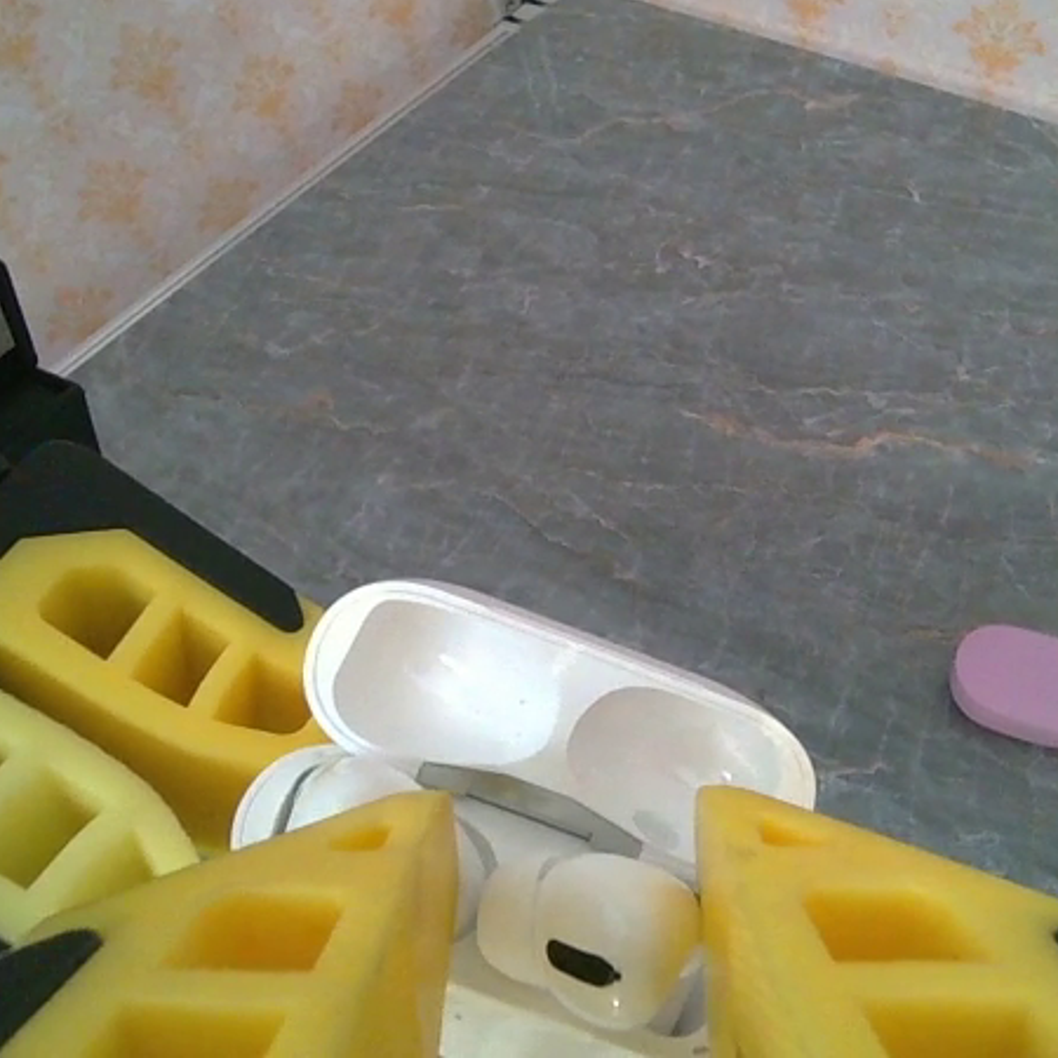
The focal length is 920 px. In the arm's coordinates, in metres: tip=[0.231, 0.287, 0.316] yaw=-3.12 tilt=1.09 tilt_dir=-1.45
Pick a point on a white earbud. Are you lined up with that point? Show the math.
White earbud: pixel (593, 948)
Where the gripper would land if it went straight down: (581, 848)
Offset right in the picture: about 0.002 m
Offset up in the picture: about -0.010 m
Picture right, in the arm's axes = (cos(yaw), sin(yaw)) = (cos(-3.12), sin(-3.12)) = (-1.000, -0.022)
Picture up, in the arm's axes = (-sin(yaw), cos(yaw)) = (0.022, -1.000)
Move = offset right * picture right + offset up * picture up = 0.002 * (-1.000, -0.022) + (-0.010) * (0.022, -1.000) = (-0.002, 0.010) m
New position = tip + move = (0.231, 0.287) + (-0.002, 0.010) = (0.229, 0.297) m
Distance to move = sqrt((-0.002)^2 + 0.010^2) = 0.010 m
Lined up (within 0.02 m)? 0.010 < 0.02, so yes
